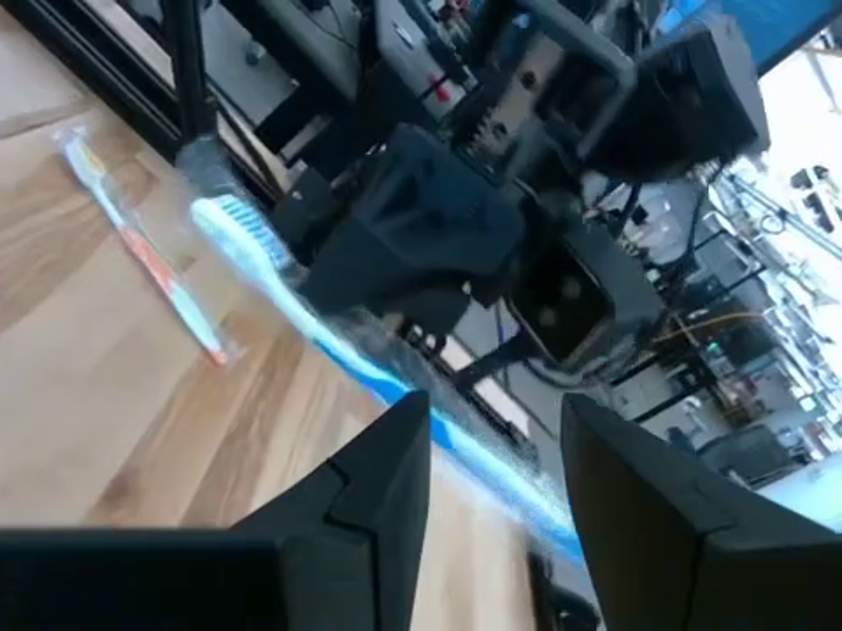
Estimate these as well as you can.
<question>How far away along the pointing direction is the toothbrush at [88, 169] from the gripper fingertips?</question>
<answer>324mm</answer>
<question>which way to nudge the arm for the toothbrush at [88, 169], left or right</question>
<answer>left</answer>
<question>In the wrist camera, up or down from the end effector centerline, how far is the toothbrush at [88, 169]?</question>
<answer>up 12mm</answer>
